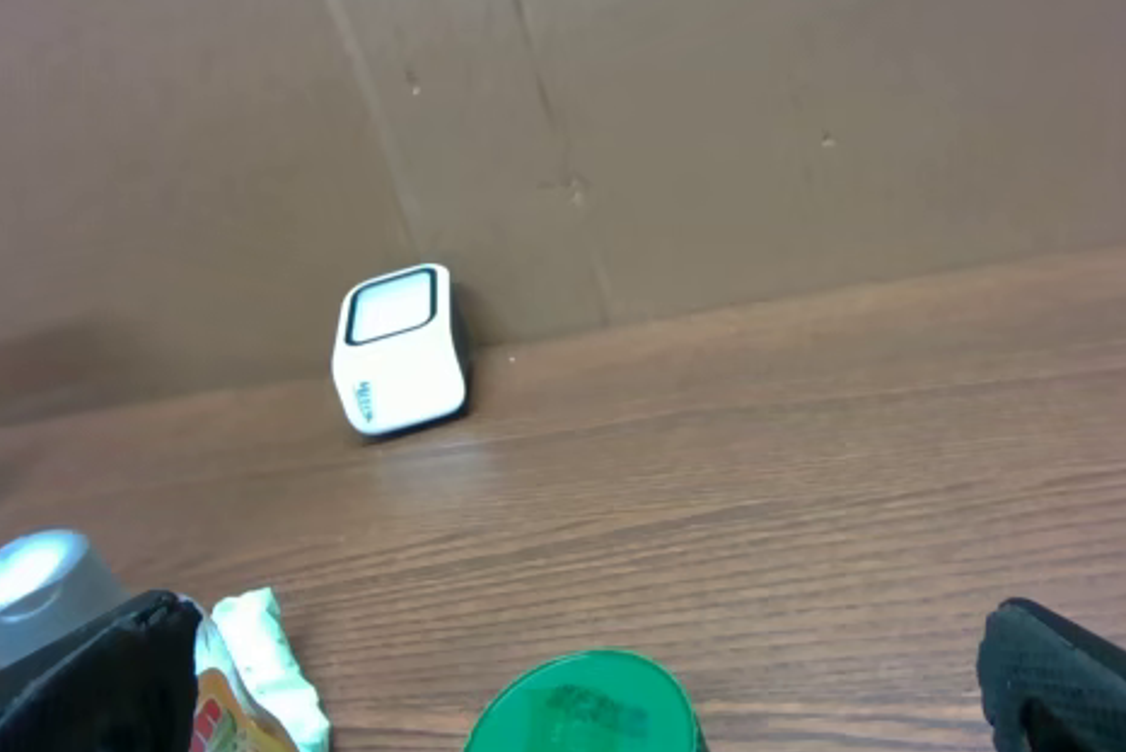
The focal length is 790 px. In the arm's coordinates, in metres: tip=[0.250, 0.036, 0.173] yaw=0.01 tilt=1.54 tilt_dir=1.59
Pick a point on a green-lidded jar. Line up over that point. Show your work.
Green-lidded jar: at (590, 724)
Where the gripper would land: below the picture
Offset right in the picture ≈ -0.032 m
Offset up in the picture ≈ 0.074 m
Picture right, in the arm's axes = (cos(yaw), sin(yaw)) = (cos(0.01), sin(0.01)) = (1.000, 0.010)
Picture up, in the arm's axes = (-sin(yaw), cos(yaw)) = (-0.010, 1.000)
Move = offset right × picture right + offset up × picture up = -0.032 × (1.000, 0.010) + 0.074 × (-0.010, 1.000) = (-0.033, 0.074) m
Target = tip + move = (0.250, 0.036) + (-0.033, 0.074) = (0.217, 0.110) m
Length of the move = √((-0.033)² + 0.074²) = 0.081 m
Lined up already (within 0.02 m)? 0.081 ≥ 0.02, so no
